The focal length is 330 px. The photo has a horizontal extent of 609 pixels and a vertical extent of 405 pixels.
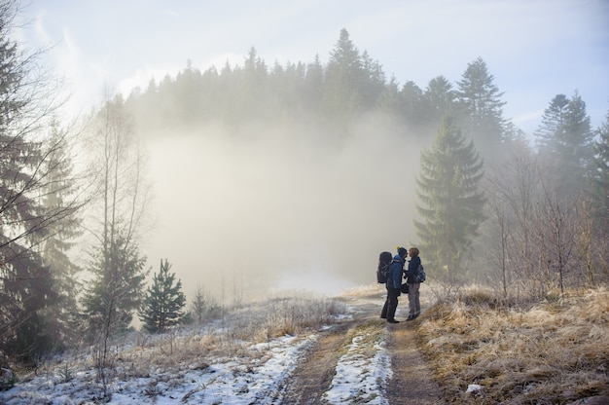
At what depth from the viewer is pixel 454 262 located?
2753 centimetres

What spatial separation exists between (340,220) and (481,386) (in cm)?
5196

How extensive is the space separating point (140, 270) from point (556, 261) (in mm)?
17783

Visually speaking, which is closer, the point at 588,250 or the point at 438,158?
the point at 588,250

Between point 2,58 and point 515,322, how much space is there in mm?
10408

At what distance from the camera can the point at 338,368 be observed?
607cm

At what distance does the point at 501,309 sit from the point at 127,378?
779cm

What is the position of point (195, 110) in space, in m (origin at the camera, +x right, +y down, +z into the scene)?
(-24.79, -20.83, 75.81)

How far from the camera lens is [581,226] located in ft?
27.6

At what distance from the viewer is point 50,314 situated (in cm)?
1483

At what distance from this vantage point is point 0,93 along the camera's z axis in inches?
213

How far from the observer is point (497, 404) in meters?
3.93

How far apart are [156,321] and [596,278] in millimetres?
16085

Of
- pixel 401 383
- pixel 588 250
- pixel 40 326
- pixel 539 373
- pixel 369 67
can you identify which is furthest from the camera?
pixel 369 67

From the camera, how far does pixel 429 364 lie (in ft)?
19.2

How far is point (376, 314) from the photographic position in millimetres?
12438

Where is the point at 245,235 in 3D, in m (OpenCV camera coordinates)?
(-9.83, 5.44, 55.88)

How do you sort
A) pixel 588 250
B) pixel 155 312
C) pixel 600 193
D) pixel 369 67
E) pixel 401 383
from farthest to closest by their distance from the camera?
pixel 369 67 → pixel 600 193 → pixel 155 312 → pixel 588 250 → pixel 401 383

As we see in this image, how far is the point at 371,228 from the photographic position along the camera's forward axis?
53.3m

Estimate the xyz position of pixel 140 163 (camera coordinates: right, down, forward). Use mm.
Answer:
(-8427, -2025, 17203)

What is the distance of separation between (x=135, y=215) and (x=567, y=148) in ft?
163

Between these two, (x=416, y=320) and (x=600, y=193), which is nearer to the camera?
(x=416, y=320)

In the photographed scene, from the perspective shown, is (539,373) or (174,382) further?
(174,382)
